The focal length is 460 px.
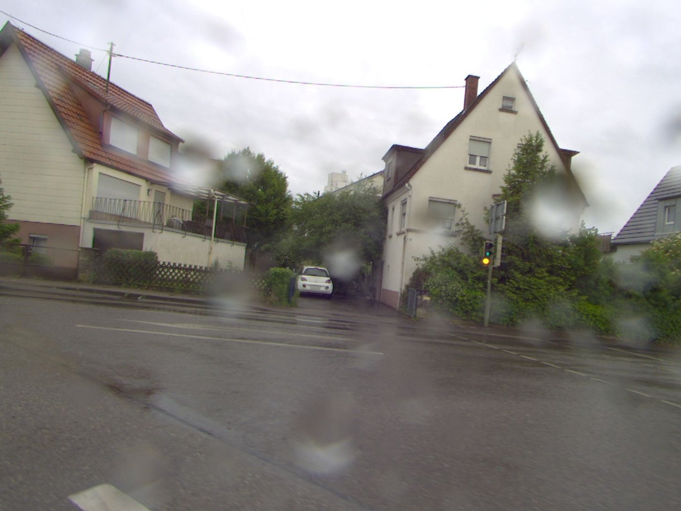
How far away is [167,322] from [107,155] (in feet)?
42.5

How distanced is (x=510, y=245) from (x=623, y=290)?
519cm

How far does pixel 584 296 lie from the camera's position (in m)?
17.4

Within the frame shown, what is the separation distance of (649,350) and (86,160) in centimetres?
2194

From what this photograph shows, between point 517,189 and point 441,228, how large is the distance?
356 centimetres

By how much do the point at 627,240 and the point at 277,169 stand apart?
81.2 ft

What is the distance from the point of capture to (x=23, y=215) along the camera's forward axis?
1943cm

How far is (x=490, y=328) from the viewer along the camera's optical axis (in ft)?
53.4

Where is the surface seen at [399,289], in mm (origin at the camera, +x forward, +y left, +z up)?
(20080, -2651, -1454)

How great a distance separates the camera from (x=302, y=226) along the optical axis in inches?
1028

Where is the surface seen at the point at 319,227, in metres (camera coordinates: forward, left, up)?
(24.32, 1.04, 1.40)

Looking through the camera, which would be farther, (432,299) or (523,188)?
(523,188)

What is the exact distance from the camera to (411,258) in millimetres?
19383

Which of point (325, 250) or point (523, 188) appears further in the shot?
point (325, 250)

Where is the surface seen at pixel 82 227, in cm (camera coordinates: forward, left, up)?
(1886, 993, 103)

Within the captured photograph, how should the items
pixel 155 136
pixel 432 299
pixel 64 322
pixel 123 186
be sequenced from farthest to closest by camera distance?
pixel 155 136 → pixel 123 186 → pixel 432 299 → pixel 64 322

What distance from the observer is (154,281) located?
15.7 m

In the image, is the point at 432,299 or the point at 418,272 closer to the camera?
the point at 432,299

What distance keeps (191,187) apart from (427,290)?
38.3ft

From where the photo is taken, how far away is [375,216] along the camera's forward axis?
23.3m

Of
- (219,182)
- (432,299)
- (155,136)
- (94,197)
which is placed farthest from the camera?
(219,182)

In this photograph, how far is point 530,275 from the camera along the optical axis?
55.5 ft

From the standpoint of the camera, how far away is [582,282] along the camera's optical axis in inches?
688
